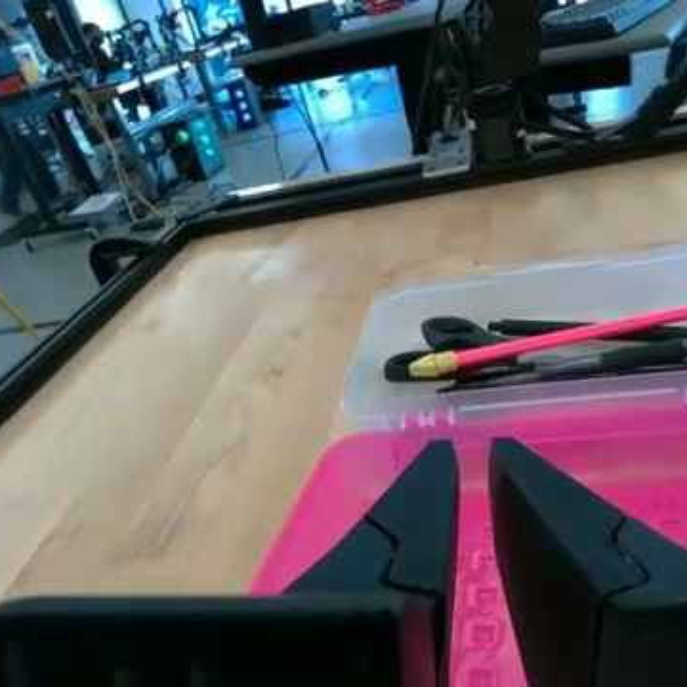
gap fingertips the pink pen at pixel (594, 334) (m): 0.25
